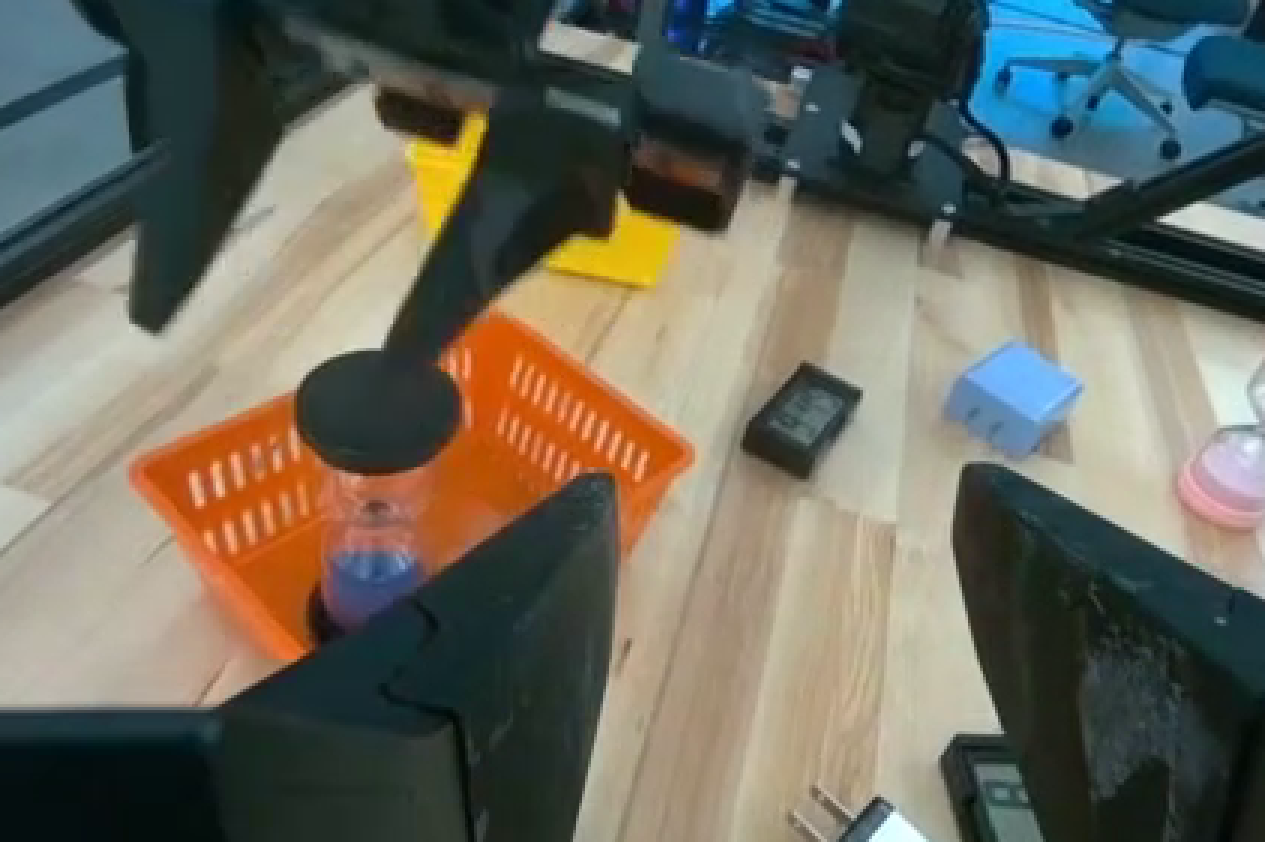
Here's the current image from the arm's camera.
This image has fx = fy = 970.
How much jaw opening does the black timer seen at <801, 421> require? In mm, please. 35 millimetres
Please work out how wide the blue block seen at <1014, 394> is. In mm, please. 47 millimetres
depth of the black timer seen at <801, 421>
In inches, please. 17.6 inches
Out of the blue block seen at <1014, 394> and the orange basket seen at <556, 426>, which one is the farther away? the blue block
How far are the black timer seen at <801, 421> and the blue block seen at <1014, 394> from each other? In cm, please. 11.2 centimetres
